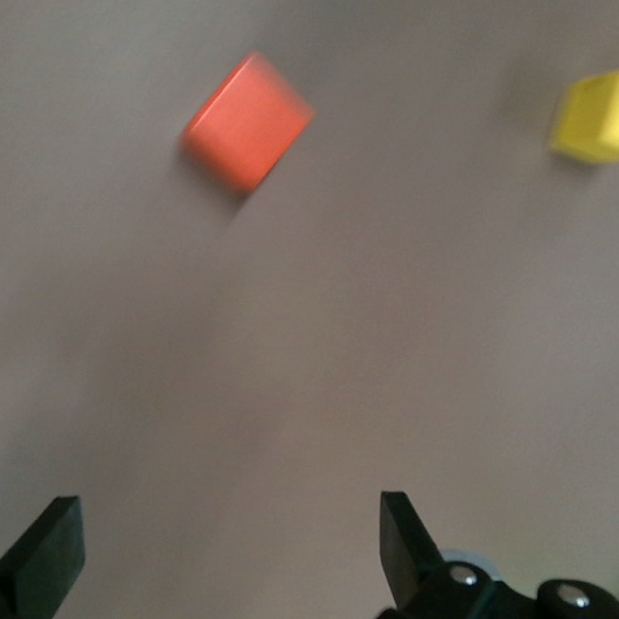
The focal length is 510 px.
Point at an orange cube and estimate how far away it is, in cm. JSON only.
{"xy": [249, 121], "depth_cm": 27.2}
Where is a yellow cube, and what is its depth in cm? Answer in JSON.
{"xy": [614, 115], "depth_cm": 34.4}
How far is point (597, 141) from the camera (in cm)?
35.6
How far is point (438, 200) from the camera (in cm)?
36.8
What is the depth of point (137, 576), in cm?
36.5
